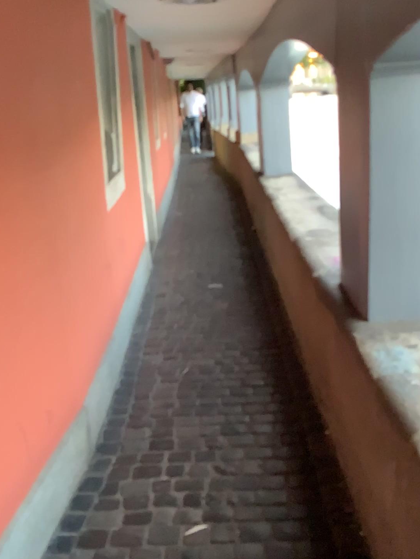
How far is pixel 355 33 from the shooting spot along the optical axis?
1920mm

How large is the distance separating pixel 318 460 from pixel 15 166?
61.3 inches

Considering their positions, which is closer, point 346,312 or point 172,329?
point 346,312

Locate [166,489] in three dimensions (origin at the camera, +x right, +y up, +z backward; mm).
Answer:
(-160, -775, -2253)

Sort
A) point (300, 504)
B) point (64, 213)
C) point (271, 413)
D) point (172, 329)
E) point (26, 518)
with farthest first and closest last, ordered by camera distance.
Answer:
point (172, 329) → point (271, 413) → point (64, 213) → point (300, 504) → point (26, 518)

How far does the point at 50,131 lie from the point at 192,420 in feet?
4.52

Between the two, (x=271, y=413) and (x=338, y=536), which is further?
(x=271, y=413)

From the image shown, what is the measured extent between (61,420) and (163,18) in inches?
121

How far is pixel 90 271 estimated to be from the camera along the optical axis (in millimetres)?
2764

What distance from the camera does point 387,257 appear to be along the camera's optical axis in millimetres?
2109

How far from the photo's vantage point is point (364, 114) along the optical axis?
197 centimetres

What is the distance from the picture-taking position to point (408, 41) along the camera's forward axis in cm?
170

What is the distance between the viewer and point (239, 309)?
4118 millimetres

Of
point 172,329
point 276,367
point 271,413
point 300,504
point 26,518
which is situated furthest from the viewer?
point 172,329

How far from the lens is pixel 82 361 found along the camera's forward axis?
256cm

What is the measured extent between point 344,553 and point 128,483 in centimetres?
83

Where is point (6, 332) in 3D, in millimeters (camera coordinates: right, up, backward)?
(-589, -154, -1771)

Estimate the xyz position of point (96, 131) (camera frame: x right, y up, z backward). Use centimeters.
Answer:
(-56, 74, -302)

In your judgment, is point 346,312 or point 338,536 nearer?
point 338,536

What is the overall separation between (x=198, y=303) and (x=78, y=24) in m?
2.12

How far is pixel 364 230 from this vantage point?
2.08 meters

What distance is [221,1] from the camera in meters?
3.59

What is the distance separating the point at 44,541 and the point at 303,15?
2.53 metres
